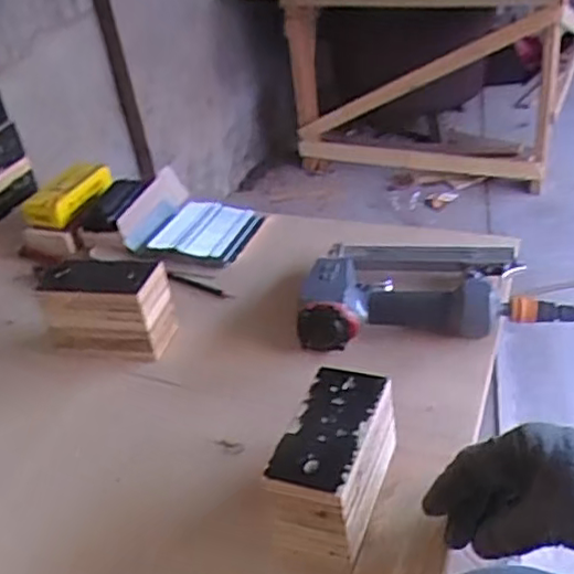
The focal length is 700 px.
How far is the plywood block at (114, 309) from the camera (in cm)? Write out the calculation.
Endpoints: (39, 307), (174, 307)
Actual span: about 13.8 cm
Span in the image = 174 - 39 = 135 px
Depth = focal length * actual span / span in the image = 700 * 13.8 / 135 = 71.6 cm
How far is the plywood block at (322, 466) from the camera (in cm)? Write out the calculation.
Endpoints: (360, 372), (295, 556)
Actual span: about 14.5 cm
Span in the image = sqrt((360 - 295)^2 + (556 - 372)^2) = 195 px
Depth = focal length * actual span / span in the image = 700 * 14.5 / 195 = 52.1 cm
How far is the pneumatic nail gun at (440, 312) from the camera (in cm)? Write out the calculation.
Endpoints: (298, 301), (501, 301)
Actual span: about 20.8 cm
Span in the image = 501 - 298 = 203 px
Depth = focal length * actual span / span in the image = 700 * 20.8 / 203 = 71.7 cm
